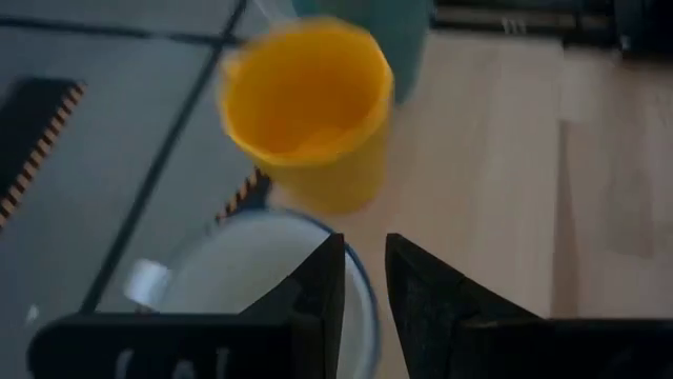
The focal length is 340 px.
the orange mug seen at [310, 111] depth from viewpoint = 23 centimeters.
Euclidean the spot at [405, 310]–the orange mug seen at [310, 111] = 17 centimeters.
lens-to-spot at [449, 28] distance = 47 centimeters.
depth of the spot at [525, 253] = 21 centimeters.
